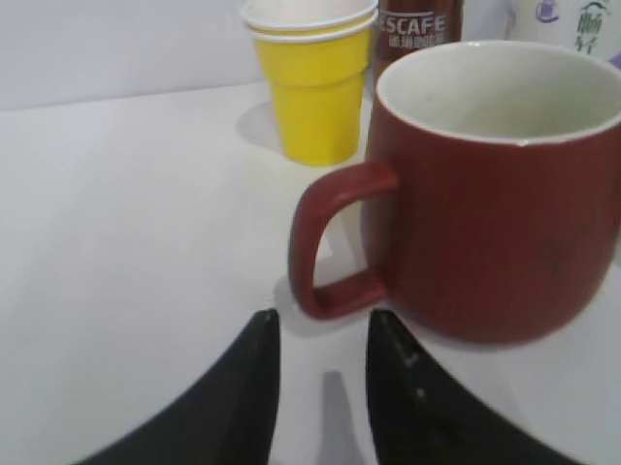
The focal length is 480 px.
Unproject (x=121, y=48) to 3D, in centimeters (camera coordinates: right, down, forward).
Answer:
(-14.4, -12.8, 36.7)

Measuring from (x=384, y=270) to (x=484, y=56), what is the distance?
89mm

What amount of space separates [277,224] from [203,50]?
202 mm

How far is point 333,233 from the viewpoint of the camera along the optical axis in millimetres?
225

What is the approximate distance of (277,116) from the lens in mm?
275

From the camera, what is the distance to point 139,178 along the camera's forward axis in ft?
0.94

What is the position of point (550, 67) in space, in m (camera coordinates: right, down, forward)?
(0.085, -0.053, 0.171)

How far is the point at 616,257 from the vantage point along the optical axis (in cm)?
19.8

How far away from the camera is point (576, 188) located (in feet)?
0.41

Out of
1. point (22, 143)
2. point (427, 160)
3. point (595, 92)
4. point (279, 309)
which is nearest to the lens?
point (427, 160)

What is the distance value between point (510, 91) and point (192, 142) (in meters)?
0.20

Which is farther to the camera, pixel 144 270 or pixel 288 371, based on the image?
pixel 144 270

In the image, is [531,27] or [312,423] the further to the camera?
[531,27]

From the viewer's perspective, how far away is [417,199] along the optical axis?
0.468 feet

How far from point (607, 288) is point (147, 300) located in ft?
0.61

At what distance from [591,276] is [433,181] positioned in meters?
0.06

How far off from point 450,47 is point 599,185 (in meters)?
0.08

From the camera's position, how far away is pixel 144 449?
0.207 feet

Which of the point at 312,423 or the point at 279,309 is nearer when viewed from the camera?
the point at 312,423

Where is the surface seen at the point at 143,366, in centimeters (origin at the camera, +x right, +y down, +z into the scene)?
(-6.1, 5.5, 17.6)

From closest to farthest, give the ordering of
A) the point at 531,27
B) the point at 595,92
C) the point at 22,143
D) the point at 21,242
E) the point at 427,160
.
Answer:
1. the point at 427,160
2. the point at 595,92
3. the point at 531,27
4. the point at 21,242
5. the point at 22,143

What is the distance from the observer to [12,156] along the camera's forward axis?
1.059 ft

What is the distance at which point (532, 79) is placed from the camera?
17.7 cm
